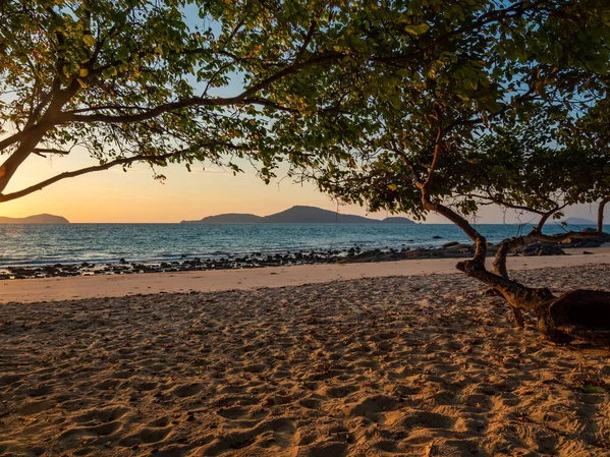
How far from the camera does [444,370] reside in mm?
5685

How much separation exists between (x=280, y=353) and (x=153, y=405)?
2496mm

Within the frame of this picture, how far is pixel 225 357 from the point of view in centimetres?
667

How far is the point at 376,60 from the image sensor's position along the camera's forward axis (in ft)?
13.4

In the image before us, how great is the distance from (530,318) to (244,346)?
20.4ft

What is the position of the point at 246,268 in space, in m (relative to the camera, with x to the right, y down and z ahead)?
(-3.95, 2.70, 26.49)

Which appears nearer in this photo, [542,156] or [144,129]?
[542,156]

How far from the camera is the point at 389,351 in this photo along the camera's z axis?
22.2 ft

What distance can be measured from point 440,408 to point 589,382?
2.13m

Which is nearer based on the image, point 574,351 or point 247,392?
point 247,392

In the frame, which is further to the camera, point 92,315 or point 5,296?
point 5,296

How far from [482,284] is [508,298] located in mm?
7390

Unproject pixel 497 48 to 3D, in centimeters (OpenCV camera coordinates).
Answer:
(178, -167, 361)

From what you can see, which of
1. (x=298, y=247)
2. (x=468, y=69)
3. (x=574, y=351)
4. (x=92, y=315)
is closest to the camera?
(x=468, y=69)

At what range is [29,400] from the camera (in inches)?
194

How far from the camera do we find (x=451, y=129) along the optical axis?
286 inches

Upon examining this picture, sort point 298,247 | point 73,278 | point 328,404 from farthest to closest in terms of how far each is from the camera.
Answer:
point 298,247
point 73,278
point 328,404

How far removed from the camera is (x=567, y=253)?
3625 cm

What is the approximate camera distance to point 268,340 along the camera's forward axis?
303 inches

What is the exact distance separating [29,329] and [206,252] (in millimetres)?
36101

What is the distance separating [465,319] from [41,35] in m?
9.74

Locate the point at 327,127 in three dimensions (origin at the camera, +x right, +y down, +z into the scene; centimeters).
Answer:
(36, -163, 631)

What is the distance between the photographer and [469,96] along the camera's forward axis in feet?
13.6
